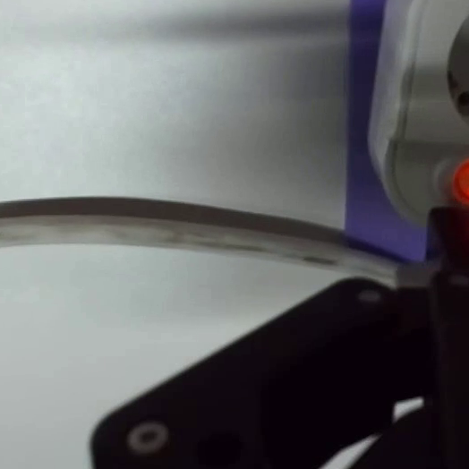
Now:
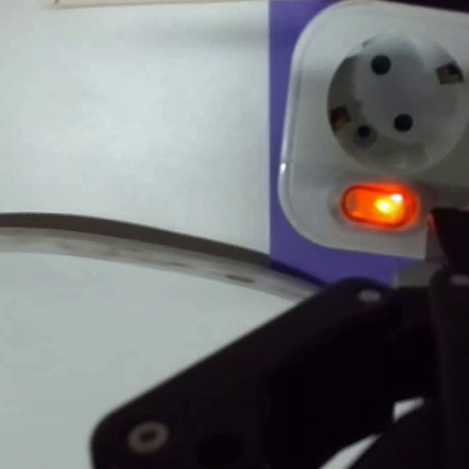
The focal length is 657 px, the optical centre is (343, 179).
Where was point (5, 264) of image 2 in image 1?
[45, 259]
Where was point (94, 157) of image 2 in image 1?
[150, 132]
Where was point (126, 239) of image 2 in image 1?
[186, 224]
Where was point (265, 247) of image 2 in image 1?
[341, 227]
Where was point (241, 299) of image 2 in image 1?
[313, 284]
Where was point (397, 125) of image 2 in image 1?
out of view
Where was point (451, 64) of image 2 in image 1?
out of view
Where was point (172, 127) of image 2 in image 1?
[241, 96]
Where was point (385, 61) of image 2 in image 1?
out of view
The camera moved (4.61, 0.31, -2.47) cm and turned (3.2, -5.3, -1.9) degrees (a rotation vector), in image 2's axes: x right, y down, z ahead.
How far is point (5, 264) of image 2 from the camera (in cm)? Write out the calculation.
In image 1: (45, 259)
Lens distortion: small
Corrected for the turn = (45, 259) rotated by (-3.2, 5.3, 1.9) degrees = (111, 284)
Parallax in x = 111 - 5 = 106 px
Pixels from centre = 111 - 343 = -232 px
Depth = (focal length × move right - pixels from centre × move ahead) / parallax = (657 × 4.61 - (-232) × (-2.47)) / 106 = (3028.77 - 573.04) / 106 = 2455.73 / 106 = 23.2 cm
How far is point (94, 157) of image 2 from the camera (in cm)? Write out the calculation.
In image 1: (150, 132)
Lens distortion: small
Corrected for the turn = (150, 132) rotated by (-3.2, 5.3, 1.9) degrees = (216, 164)
Parallax in x = 216 - 94 = 122 px
Pixels from centre = 216 - 343 = -127 px
Depth = (focal length × move right - pixels from centre × move ahead) / parallax = (657 × 4.61 - (-127) × (-2.47)) / 122 = (3028.77 - 313.69) / 122 = 2715.08 / 122 = 22.3 cm
